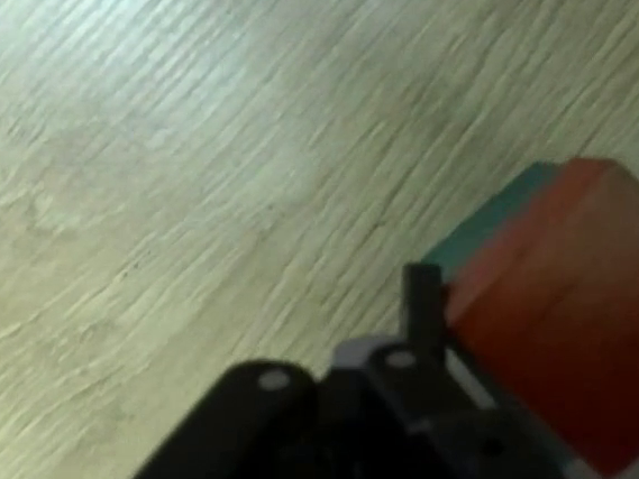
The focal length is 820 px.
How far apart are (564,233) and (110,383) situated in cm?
14.0

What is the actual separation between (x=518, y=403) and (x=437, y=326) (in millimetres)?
21

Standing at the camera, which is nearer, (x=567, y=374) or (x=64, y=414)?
(x=567, y=374)

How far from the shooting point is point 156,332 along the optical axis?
0.229 meters

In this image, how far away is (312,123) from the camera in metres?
0.223

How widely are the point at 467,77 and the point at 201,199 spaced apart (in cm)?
7.9

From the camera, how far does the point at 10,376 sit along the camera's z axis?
23.1 centimetres

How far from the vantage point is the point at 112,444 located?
233 millimetres

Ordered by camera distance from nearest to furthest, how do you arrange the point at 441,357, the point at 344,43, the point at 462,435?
the point at 462,435 < the point at 441,357 < the point at 344,43

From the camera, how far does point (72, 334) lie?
22.9 centimetres

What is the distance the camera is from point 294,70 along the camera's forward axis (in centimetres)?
22.1

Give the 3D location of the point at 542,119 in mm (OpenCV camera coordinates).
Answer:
(62, -33, 223)

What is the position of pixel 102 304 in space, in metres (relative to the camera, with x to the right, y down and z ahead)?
(-0.057, 0.017, 0.229)

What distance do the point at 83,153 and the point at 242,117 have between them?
0.138ft

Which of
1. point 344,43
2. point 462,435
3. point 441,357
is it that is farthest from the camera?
point 344,43

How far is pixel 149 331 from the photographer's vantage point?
22.9cm

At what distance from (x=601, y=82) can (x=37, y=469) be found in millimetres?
187

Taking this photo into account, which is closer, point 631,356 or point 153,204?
point 631,356

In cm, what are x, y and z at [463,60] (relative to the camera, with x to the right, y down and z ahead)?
(3.9, -4.9, 22.1)

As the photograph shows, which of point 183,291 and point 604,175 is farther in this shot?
point 183,291

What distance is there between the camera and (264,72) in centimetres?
22.1

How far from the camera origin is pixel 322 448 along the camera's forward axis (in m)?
0.116

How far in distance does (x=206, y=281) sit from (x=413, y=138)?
0.068m
